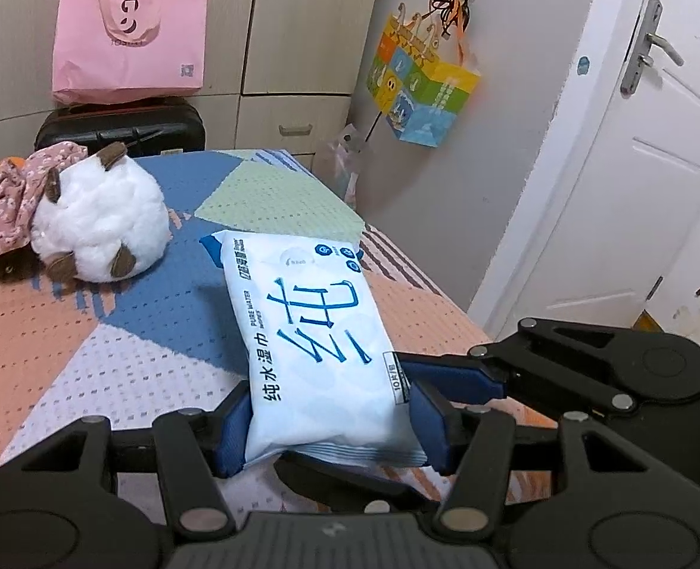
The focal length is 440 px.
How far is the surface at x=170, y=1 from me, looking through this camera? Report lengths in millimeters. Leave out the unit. 693
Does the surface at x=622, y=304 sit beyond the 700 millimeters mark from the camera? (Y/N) Y
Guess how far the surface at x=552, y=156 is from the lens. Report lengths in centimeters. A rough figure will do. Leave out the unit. 73
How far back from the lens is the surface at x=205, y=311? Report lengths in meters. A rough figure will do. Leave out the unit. 0.23
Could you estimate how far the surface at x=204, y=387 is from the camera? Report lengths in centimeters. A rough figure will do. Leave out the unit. 20
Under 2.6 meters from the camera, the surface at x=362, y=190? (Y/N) Y
